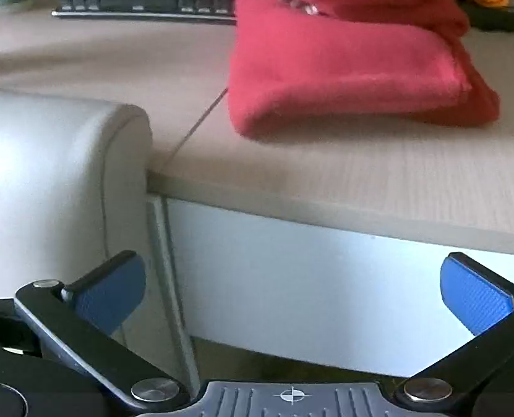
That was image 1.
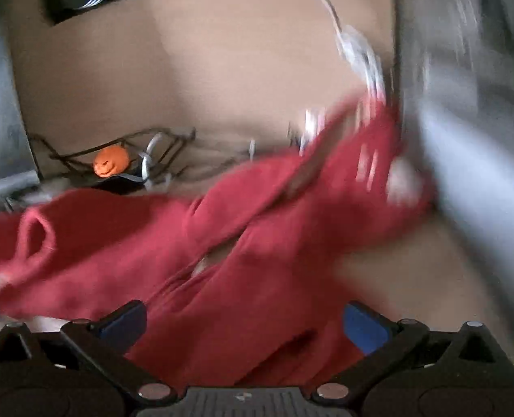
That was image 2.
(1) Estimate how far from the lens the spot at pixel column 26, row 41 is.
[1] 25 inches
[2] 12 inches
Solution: 2
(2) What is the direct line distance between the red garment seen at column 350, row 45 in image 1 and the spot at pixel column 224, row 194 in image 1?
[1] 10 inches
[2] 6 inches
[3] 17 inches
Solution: 2
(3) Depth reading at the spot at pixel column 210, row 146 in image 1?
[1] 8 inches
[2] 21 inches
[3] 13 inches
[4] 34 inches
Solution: 3
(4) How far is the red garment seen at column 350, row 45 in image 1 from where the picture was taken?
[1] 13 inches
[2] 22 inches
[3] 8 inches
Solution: 1
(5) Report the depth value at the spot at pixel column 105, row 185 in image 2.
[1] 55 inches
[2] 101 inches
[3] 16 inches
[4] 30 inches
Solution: 3
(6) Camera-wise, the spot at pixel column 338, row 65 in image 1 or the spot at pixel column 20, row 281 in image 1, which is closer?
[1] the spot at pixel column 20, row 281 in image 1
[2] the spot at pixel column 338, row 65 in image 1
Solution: 1
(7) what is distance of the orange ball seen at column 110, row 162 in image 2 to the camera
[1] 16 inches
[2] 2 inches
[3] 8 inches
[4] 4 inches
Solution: 1
